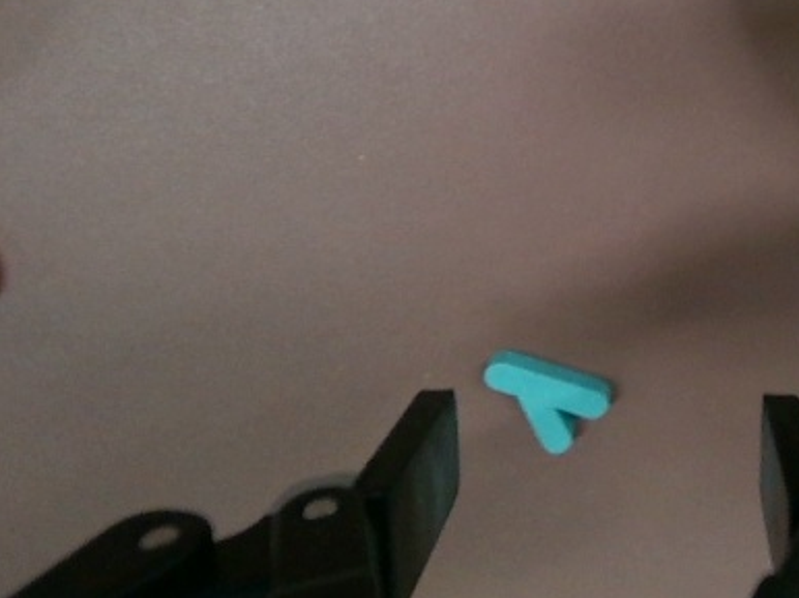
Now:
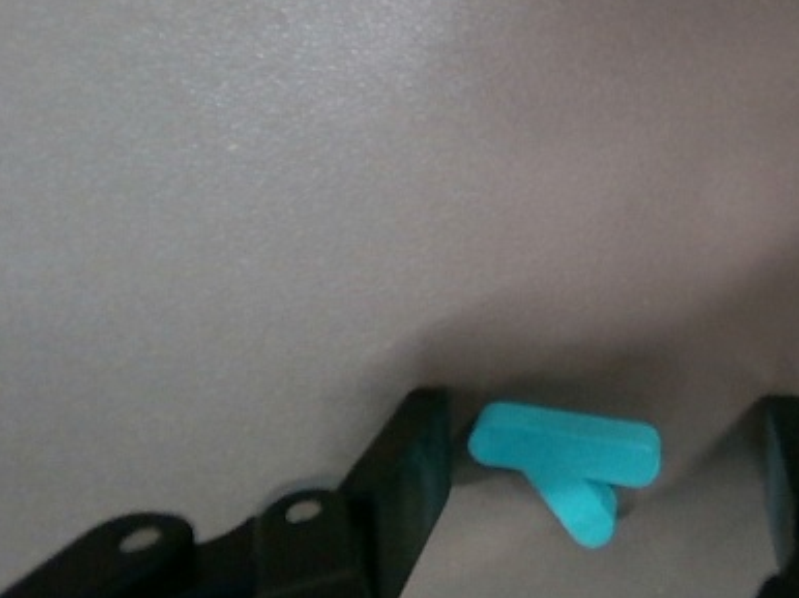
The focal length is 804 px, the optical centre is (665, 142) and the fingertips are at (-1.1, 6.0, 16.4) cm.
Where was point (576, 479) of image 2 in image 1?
[550, 408]
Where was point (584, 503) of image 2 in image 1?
[554, 424]
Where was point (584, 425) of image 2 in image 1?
[561, 373]
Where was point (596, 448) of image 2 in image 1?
[567, 390]
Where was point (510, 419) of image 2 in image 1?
[511, 362]
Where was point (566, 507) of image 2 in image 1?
[540, 425]
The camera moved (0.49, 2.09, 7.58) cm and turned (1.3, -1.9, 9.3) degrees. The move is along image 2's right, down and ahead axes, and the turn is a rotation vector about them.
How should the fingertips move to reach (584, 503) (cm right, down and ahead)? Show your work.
Match in image 1: (554, 424)
Lens distortion: small
Without the rotation = (554, 424) rotated by (-1.3, 1.9, -9.3) degrees = (629, 456)
Shift in y = 456 − 503 = -47 px
Pixels from centre = 456 − 142 = 314 px
Depth = (focal length × move down − pixels from centre × move ahead) / shift = (804 × 2.09 − 314 × 7.58) / (-47) = (1680.36 − 2380.12) / (-47) = -699.76 / (-47) = 14.9 cm
Right of the camera = (x − centre x) × depth / focal length = (584 − 665) × 14.9 / 804 = -1.5 cm
Down from the camera = (y − centre y) × depth / focal length = (503 − 142) × 14.9 / 804 = 6.7 cm
Offset = (right, down, depth) − fingertips = (-1.5, 6.7, 14.9) − (-1.1, 6.0, 16.4) = (-0.4, 0.7, -1.5) cm
Would closing now pinch that exact spot? yes
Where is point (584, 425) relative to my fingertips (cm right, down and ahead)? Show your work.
Match in image 1: (561, 373)
Lens distortion: small
Without the rotation = (561, 373) rotated by (-1.3, 1.9, -9.3) degrees = (628, 404)
Shift in x = 628 − 584 = 44 px
Pixels from centre = 628 − 665 = -37 px
Depth = (focal length × move right − pixels from centre × move ahead) / shift = (804 × 0.49 − (-37) × 7.58) / 44 = (393.96 − (-280.46)) / 44 = 674.42 / 44 = 15.3 cm
Right of the camera = (x − centre x) × depth / focal length = (584 − 665) × 15.3 / 804 = -1.5 cm
Down from the camera = (y − centre y) × depth / focal length = (425 − 142) × 15.3 / 804 = 5.4 cm
Offset = (right, down, depth) − fingertips = (-1.5, 5.4, 15.3) − (-1.1, 6.0, 16.4) = (-0.4, -0.6, -1.1) cm
Would closing now pinch that exact spot? yes
